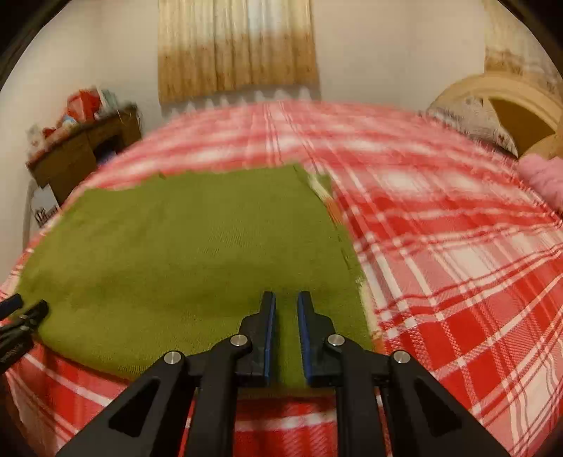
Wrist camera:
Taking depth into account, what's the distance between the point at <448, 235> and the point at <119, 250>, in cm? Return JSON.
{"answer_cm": 33.4}
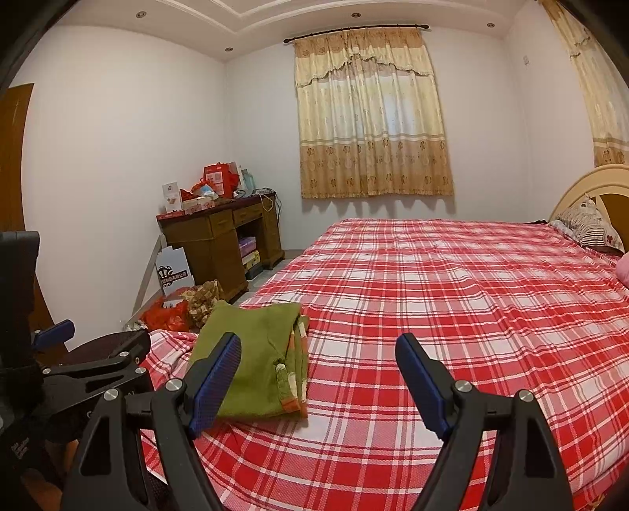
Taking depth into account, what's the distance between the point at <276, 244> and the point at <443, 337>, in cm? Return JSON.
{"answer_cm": 215.0}
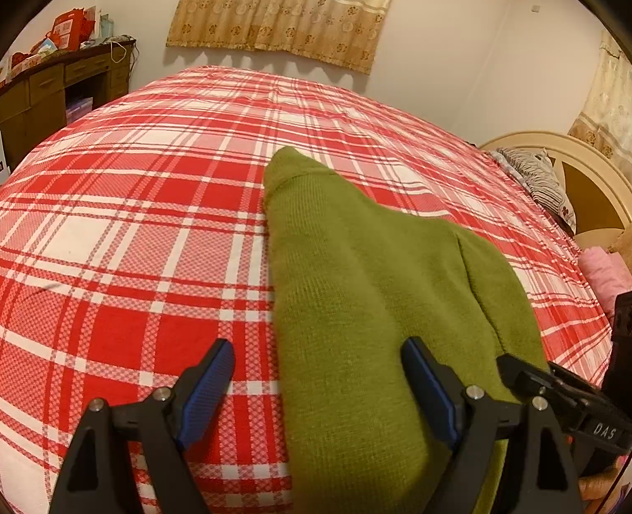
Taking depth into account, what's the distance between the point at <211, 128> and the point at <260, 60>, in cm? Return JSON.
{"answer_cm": 159.3}
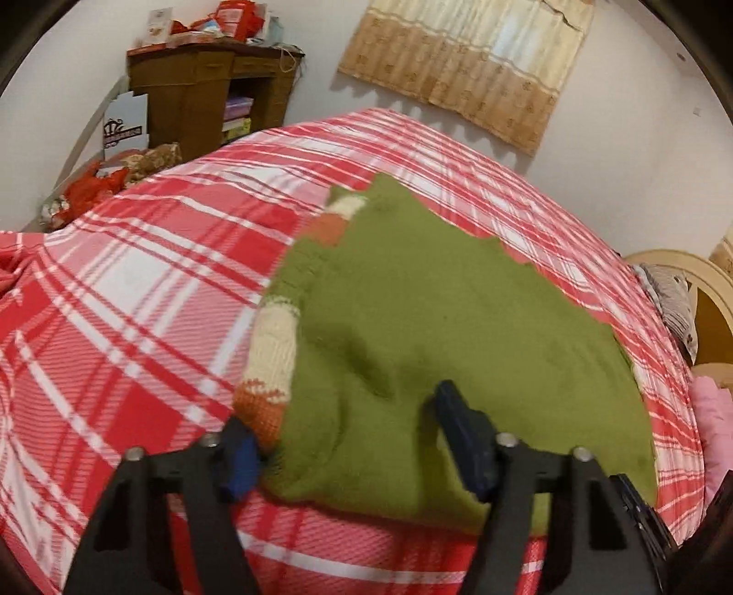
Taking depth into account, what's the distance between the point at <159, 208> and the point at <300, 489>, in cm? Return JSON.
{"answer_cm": 19.2}
